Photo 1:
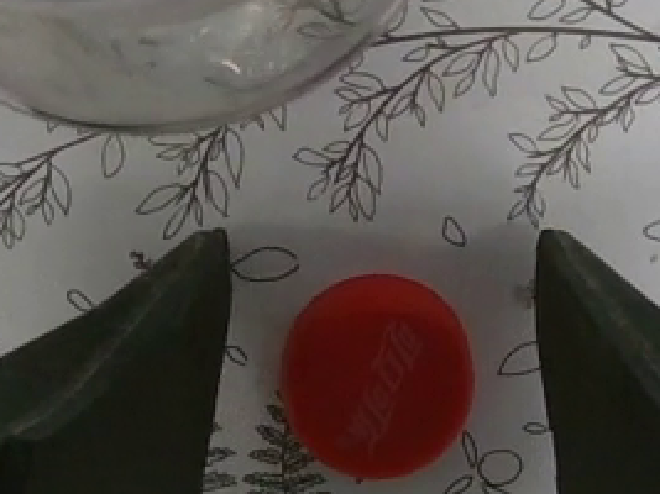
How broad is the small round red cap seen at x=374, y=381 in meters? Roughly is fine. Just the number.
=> 0.03
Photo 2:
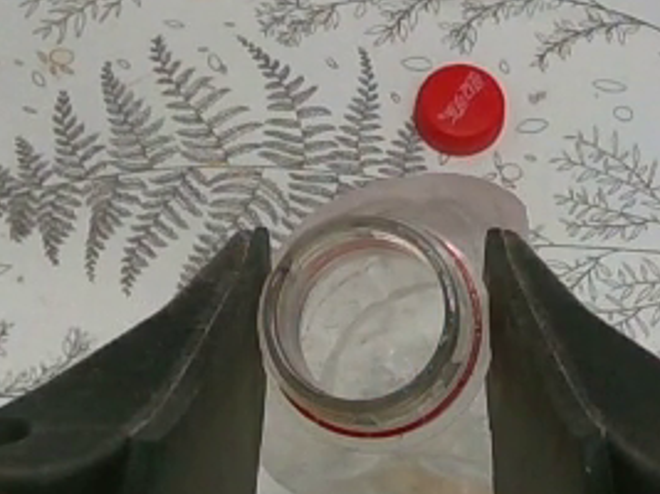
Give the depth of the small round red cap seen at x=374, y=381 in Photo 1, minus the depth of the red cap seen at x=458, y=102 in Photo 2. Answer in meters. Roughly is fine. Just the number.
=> -0.17
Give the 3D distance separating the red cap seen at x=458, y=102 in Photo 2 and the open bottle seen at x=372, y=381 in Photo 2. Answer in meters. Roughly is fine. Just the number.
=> 0.19
